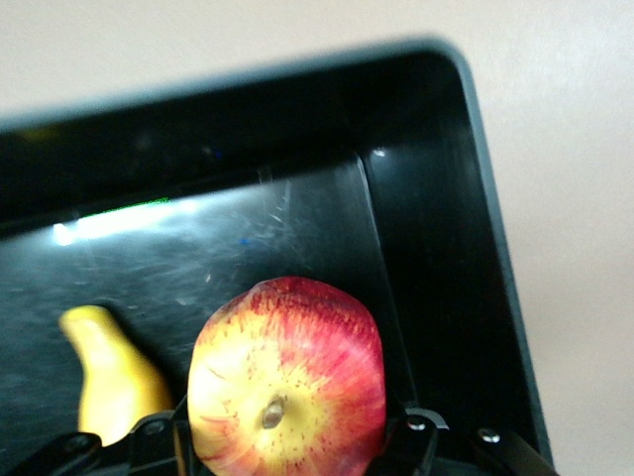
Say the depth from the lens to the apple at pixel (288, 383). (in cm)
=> 11.2 centimeters
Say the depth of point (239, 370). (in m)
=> 0.109 meters
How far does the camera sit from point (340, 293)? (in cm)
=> 13.4 centimeters
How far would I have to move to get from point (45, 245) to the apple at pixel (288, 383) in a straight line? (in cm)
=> 15.1 centimeters
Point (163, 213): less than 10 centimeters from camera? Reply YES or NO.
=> NO
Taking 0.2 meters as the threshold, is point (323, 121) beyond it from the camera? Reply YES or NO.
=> NO
